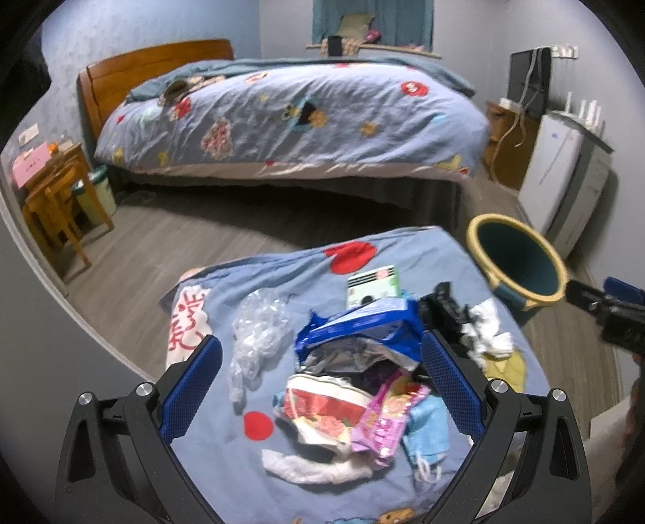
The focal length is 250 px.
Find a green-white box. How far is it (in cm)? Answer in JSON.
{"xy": [373, 282], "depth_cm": 33.5}
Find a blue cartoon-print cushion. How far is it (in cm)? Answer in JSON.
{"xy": [282, 274], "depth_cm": 37.4}
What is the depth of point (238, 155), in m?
0.73
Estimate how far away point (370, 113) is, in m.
0.54
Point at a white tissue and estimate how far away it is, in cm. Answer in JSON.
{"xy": [488, 335], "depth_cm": 28.0}
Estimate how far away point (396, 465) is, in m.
0.19
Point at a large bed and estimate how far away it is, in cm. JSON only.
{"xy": [290, 117], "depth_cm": 62.3}
